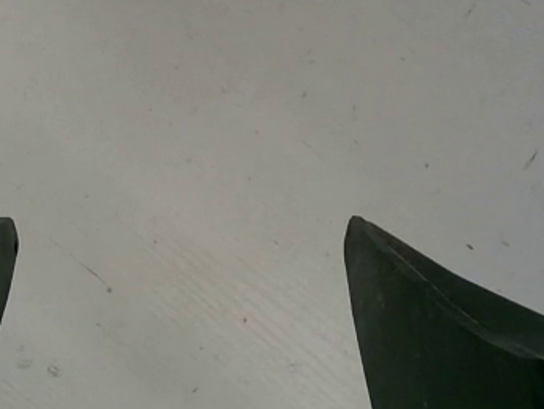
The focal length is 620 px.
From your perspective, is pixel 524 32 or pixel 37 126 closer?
pixel 37 126

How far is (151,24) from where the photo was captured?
0.362 meters

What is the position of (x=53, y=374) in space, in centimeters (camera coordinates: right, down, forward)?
(-11.0, 8.5, 30.6)

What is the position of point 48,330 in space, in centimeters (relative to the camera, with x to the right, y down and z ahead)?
(-11.4, 6.4, 31.0)

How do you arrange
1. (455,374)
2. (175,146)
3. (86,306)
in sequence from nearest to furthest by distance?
1. (455,374)
2. (86,306)
3. (175,146)

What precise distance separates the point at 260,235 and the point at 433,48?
0.538ft

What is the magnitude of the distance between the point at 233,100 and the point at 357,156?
0.257ft

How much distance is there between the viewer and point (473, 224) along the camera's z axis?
14.50 inches

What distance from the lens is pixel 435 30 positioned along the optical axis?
0.397m

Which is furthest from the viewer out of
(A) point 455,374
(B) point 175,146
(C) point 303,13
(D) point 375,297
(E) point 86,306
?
(C) point 303,13

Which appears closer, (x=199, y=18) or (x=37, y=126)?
(x=37, y=126)

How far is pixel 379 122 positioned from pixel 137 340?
7.31 inches

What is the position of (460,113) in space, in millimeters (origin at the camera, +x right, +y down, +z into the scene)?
(113, -55, 385)

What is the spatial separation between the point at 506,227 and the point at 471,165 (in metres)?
0.040

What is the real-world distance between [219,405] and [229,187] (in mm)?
114

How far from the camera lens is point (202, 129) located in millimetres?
352

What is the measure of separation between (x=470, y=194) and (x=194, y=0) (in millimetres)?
200

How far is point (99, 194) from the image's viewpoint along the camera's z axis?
332 millimetres

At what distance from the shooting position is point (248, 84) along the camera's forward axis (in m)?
0.364

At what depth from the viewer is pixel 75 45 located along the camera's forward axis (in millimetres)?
350

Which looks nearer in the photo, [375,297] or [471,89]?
[375,297]

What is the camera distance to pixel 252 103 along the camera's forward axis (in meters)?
0.362

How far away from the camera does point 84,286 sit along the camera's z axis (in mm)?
319
